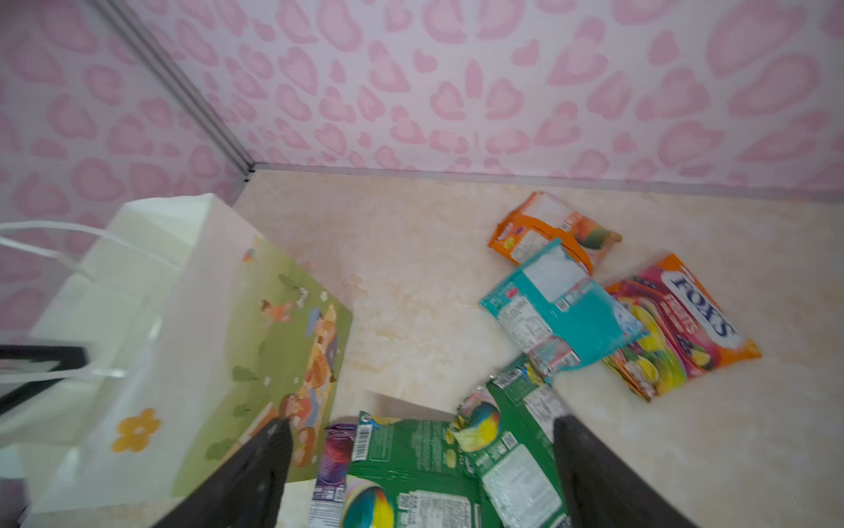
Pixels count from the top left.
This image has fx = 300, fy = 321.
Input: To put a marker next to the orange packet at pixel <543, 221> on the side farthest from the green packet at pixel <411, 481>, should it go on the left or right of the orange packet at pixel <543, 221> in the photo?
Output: Right
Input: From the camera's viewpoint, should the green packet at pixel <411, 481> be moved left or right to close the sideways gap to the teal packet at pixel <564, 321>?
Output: Right
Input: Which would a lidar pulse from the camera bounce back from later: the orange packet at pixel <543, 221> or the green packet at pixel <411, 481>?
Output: The orange packet
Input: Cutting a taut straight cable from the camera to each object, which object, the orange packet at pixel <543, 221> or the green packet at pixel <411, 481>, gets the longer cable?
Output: The orange packet
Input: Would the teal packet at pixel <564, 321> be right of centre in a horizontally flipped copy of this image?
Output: No
